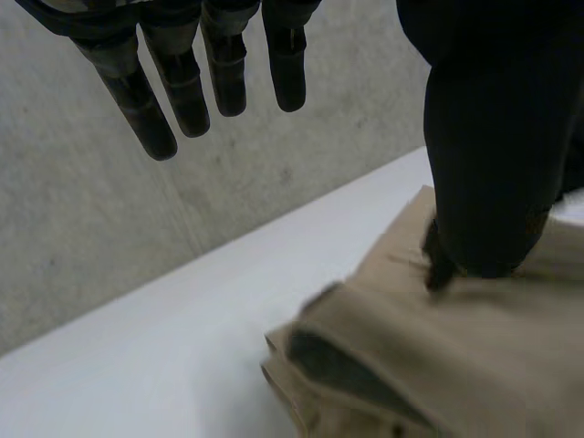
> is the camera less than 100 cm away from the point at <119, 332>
yep
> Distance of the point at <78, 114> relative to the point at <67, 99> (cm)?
~2.6 cm
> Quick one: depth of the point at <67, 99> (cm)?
It's 53.2 cm away.
